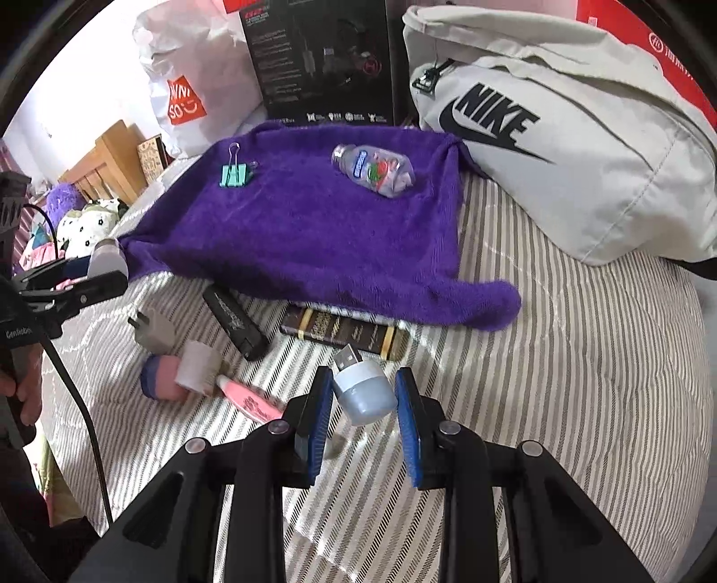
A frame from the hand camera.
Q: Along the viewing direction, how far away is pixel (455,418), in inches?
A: 5.7 inches
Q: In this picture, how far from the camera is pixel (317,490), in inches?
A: 5.1 inches
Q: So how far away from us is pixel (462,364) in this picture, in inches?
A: 6.3 inches
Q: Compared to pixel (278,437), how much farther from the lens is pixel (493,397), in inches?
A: 3.1 inches
